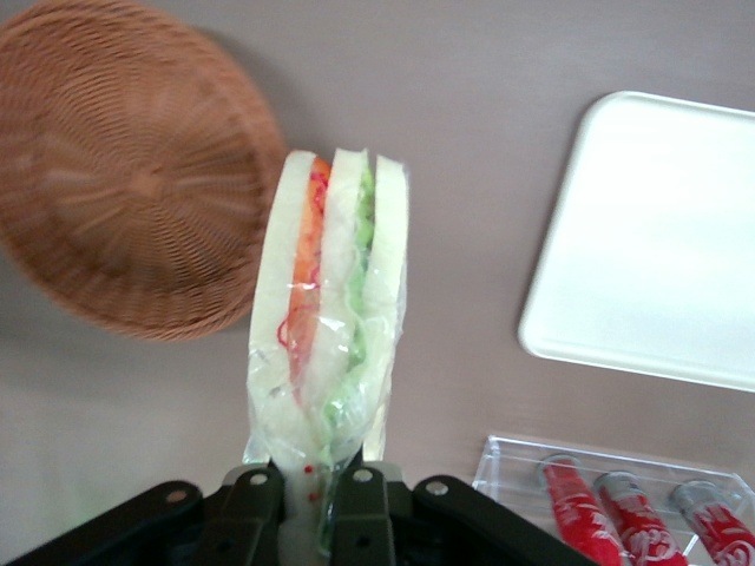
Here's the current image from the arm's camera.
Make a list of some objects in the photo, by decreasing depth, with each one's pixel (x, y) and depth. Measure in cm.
clear plastic container: [507, 467]; 56.5 cm
red soda can: [706, 508]; 51.9 cm
red soda can: [647, 540]; 46.0 cm
red soda can: [582, 524]; 45.6 cm
white tray: [647, 264]; 45.5 cm
brown wicker basket: [140, 165]; 43.1 cm

